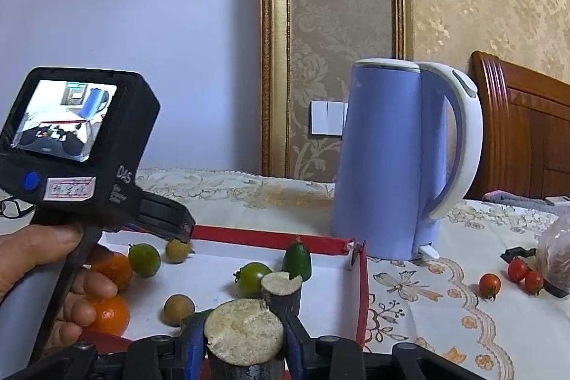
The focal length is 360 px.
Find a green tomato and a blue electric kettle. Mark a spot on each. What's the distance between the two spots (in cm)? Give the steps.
Green tomato: at (144, 257), depth: about 35.2 cm
Blue electric kettle: at (394, 191), depth: about 37.0 cm
Gap in the image plane: about 27.9 cm
Depth gap = 37.0 - 35.2 = 1.8 cm
Straight-line distance = sqrt(gap in the image plane^2 + depth gap^2) = sqrt(27.9^2 + 1.8^2) = 28.0 cm
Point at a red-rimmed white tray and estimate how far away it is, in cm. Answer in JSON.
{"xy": [334, 298], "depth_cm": 32.7}
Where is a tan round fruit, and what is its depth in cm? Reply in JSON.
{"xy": [178, 305], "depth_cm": 29.1}
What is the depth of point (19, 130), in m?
0.162
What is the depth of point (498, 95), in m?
0.772
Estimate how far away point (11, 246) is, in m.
0.150
